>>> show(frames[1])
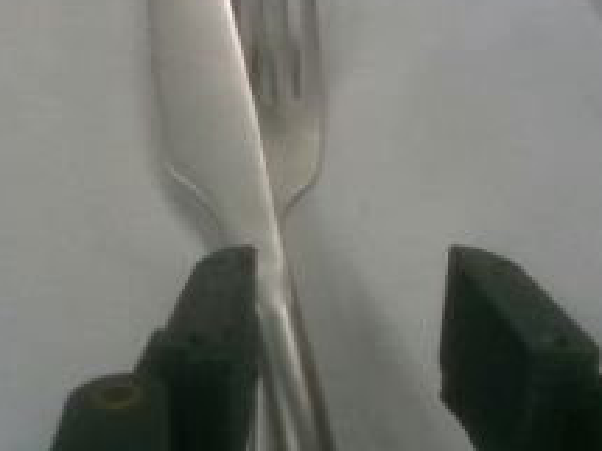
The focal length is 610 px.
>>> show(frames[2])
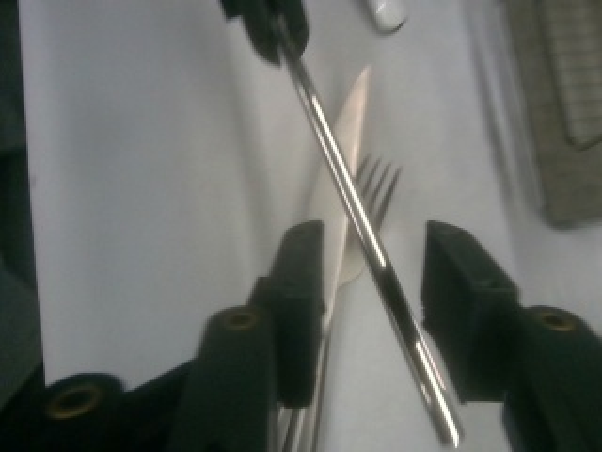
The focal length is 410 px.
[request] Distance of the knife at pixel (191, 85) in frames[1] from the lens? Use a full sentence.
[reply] The range from the camera to the knife at pixel (191, 85) in frames[1] is 132 mm.
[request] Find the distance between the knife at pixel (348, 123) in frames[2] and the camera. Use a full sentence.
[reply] The range from the camera to the knife at pixel (348, 123) in frames[2] is 194 mm.
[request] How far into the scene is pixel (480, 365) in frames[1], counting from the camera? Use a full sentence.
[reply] Pixel (480, 365) in frames[1] is at a depth of 82 mm.
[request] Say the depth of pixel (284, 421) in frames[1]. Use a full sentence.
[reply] Seen from the camera, pixel (284, 421) in frames[1] lies at a depth of 107 mm.
